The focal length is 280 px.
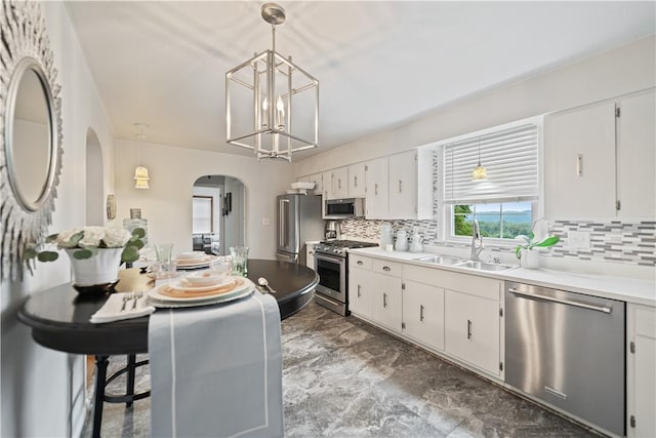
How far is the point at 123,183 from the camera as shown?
13.8 feet

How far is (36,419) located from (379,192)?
3525mm

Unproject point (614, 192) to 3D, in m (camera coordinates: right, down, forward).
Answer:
(1.93, -0.18, 1.89)

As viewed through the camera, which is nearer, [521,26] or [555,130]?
[521,26]

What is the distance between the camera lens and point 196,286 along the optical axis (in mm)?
1076

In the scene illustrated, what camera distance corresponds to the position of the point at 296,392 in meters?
2.14

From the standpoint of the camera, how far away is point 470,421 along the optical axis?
72.8 inches

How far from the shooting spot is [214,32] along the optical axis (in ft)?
5.72

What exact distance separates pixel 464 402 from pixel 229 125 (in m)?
2.45

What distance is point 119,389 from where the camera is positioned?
2156 millimetres

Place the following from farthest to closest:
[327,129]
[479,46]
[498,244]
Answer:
[327,129]
[498,244]
[479,46]

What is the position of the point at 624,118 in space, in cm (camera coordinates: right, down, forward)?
(197, -67, 186)

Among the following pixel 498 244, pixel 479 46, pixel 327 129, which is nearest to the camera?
pixel 479 46

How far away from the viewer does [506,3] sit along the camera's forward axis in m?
1.52

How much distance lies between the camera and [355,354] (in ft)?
8.98

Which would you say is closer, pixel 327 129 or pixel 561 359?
pixel 561 359

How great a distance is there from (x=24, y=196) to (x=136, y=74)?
1.74m

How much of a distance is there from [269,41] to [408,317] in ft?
8.98

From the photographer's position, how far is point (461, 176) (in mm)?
3166

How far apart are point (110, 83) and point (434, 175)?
3438 millimetres

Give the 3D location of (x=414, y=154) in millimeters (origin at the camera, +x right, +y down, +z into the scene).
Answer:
(1047, -780, 3389)

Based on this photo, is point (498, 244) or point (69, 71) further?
point (498, 244)

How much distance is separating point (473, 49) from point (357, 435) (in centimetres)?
263
